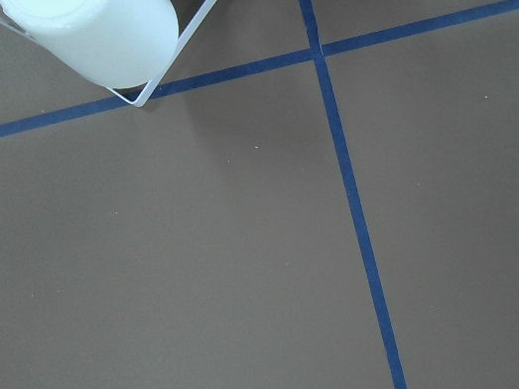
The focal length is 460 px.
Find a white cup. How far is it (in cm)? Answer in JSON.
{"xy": [93, 11], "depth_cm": 21.8}
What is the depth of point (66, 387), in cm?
38.2
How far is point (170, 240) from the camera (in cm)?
38.1
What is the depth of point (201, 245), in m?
0.381
